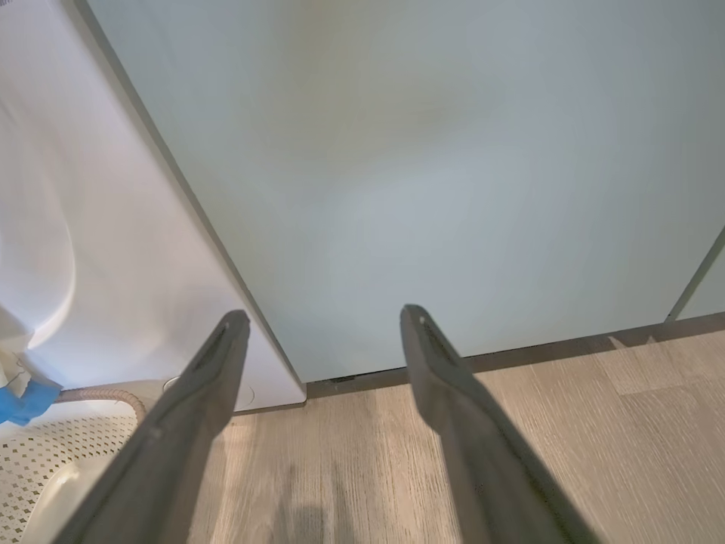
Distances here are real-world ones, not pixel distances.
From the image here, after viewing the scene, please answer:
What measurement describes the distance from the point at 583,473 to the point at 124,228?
517mm

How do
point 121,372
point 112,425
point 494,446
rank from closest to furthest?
point 494,446 → point 121,372 → point 112,425

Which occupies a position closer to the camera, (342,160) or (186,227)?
(342,160)

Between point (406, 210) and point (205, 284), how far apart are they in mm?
179

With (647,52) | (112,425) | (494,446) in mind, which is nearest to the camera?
(494,446)

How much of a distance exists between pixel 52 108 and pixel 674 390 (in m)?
0.67

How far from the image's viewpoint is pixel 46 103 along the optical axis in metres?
0.19

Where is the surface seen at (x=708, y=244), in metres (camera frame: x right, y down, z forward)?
(0.309, -0.025, 0.346)

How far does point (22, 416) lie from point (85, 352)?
0.11 metres

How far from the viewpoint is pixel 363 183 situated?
0.838 feet

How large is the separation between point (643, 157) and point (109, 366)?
52.5cm

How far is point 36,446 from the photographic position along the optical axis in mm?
451

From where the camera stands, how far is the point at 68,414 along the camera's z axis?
1.386ft

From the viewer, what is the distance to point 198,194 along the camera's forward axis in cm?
24.2

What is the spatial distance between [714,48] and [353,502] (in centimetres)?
49.8

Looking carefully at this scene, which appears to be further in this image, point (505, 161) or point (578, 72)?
point (505, 161)

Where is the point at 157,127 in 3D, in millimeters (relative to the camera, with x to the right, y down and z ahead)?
(-123, -87, 207)

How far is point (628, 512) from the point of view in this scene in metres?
0.39

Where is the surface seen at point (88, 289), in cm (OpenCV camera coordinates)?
(-23.7, 1.5, 29.3)

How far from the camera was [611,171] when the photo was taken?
275 mm

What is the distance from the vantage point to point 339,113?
0.22m

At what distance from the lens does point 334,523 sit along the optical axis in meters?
0.41
